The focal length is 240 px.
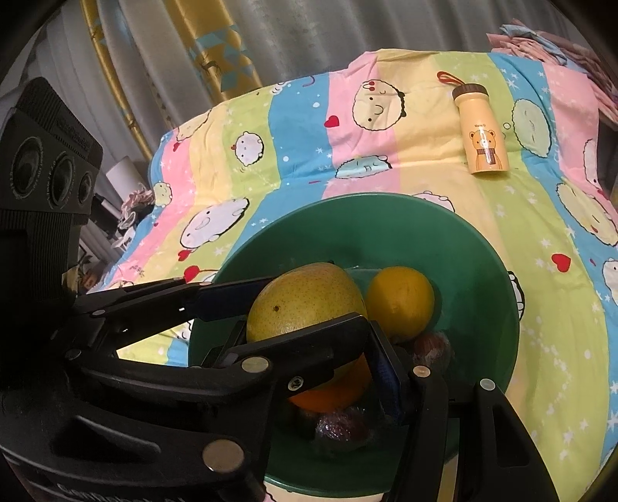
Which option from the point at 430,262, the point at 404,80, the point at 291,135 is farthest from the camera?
the point at 291,135

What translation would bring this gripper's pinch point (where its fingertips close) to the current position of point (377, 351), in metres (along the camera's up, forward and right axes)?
(0.003, -0.044, 0.026)

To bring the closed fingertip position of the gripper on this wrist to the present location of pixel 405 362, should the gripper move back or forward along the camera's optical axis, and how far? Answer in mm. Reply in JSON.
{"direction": "back", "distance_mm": 50}

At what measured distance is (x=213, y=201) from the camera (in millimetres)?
524

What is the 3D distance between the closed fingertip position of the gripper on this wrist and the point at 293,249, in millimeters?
101

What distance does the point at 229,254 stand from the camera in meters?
0.343

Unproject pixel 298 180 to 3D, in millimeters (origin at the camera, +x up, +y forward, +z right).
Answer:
(161, 442, -17)

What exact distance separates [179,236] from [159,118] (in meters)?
0.795

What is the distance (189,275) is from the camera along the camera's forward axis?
0.346 metres

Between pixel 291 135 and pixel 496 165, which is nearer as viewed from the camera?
pixel 496 165

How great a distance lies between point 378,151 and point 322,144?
0.337ft

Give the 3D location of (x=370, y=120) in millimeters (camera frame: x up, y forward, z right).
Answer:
(237, 333, 105)

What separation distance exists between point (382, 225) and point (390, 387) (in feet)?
0.464

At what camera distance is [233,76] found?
0.668m

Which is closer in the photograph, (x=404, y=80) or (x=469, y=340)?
(x=469, y=340)

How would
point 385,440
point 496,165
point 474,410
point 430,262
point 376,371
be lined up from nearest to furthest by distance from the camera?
point 474,410 < point 376,371 < point 385,440 < point 430,262 < point 496,165

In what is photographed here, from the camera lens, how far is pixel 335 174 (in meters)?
0.419

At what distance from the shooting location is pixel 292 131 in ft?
1.324

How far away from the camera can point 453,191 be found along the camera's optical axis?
0.265 meters

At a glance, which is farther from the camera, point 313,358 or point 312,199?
point 312,199

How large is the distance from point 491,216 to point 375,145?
225 mm

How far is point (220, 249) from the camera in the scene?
1.185 feet

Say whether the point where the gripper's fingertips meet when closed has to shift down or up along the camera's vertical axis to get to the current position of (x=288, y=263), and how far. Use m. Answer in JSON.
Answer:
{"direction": "up", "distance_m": 0.037}

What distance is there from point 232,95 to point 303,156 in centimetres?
59.8

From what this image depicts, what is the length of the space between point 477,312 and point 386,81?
377 millimetres

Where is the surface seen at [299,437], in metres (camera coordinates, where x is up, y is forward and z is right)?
(-0.122, 0.134, -0.006)

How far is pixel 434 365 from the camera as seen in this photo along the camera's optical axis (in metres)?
0.125
